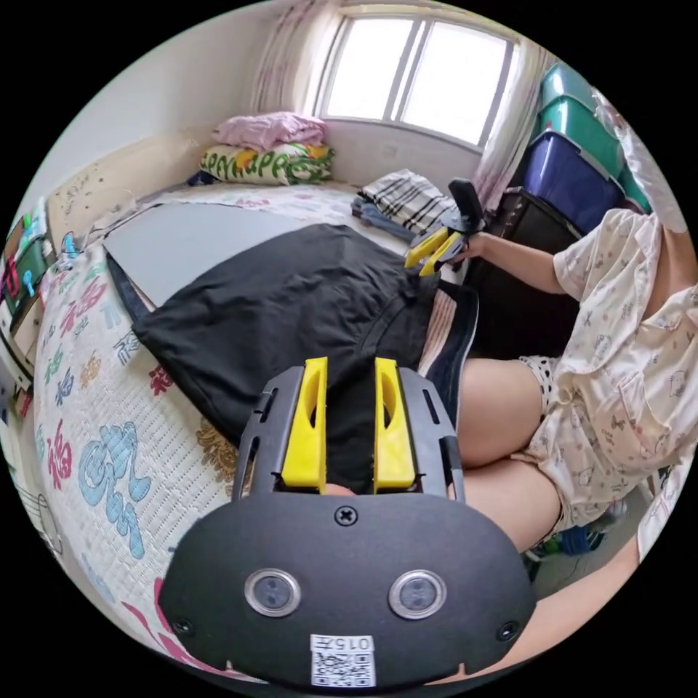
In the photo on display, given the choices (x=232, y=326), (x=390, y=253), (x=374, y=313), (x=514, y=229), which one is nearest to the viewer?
(x=232, y=326)

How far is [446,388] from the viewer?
0.991 feet

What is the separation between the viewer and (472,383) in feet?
0.998

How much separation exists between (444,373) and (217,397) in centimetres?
37.9

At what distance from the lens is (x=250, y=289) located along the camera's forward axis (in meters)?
0.424

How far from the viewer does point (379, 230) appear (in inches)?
33.60

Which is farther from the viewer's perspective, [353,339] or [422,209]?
[422,209]

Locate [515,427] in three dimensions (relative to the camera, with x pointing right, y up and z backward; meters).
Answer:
(0.291, -0.127, -0.279)

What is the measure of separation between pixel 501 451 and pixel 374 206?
1039 millimetres

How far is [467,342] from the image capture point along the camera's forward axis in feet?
1.239

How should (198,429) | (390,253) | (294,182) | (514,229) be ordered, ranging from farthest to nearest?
(294,182) > (514,229) > (390,253) > (198,429)

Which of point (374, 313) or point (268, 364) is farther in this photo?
point (374, 313)

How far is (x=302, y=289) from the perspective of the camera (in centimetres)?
45.4

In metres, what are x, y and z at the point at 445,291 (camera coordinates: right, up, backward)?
(0.296, 0.204, -0.586)

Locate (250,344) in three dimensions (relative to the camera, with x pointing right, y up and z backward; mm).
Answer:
(-182, 21, -344)

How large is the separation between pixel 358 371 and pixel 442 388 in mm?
144

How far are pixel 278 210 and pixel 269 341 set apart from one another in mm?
878

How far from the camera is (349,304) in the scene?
45.5cm

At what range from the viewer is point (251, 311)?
38.7 cm

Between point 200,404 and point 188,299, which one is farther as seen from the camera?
point 188,299

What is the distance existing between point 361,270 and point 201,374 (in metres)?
0.474

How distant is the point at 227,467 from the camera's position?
23.5 cm

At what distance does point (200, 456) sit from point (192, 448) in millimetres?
20
